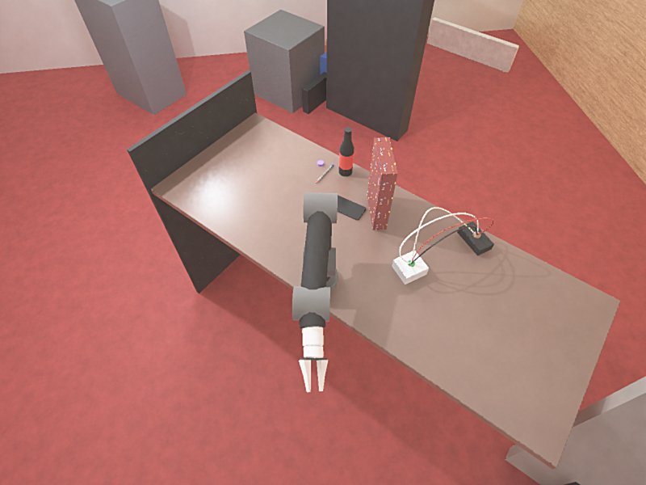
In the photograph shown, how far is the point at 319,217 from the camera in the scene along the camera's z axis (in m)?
1.320

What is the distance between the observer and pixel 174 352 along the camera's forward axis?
2284 millimetres

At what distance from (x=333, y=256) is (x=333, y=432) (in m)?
1.111

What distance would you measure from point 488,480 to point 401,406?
0.487 metres

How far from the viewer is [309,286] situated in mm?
1230

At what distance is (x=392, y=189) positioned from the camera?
4.806 ft

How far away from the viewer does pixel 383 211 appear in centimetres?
155.9

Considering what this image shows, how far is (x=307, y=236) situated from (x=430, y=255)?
533 millimetres

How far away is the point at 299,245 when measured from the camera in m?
1.605

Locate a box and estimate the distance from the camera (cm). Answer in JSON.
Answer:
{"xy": [381, 183], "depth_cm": 143.5}

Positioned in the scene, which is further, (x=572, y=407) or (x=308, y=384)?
(x=572, y=407)

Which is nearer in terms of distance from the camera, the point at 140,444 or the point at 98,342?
the point at 140,444

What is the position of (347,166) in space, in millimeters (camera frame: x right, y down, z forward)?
(105, -321, 1775)

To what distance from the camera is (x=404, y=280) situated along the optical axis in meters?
1.493

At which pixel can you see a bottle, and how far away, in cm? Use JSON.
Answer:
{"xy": [346, 153], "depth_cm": 171.6}

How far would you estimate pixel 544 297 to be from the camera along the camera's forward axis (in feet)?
4.841

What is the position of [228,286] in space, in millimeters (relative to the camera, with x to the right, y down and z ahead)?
(-569, 266, 2526)

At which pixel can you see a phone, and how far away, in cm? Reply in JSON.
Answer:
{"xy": [350, 208], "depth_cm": 170.5}

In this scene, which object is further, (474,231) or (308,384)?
(474,231)

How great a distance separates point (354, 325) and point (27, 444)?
1783 millimetres
